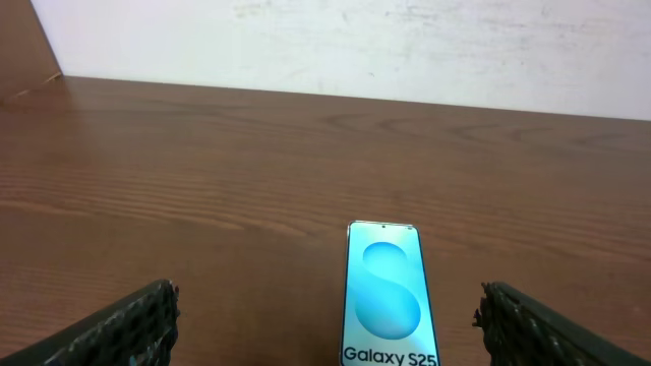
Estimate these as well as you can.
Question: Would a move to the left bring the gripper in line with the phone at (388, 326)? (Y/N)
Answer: N

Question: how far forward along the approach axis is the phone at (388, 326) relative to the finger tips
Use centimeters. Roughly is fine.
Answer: Approx. 10 centimeters.

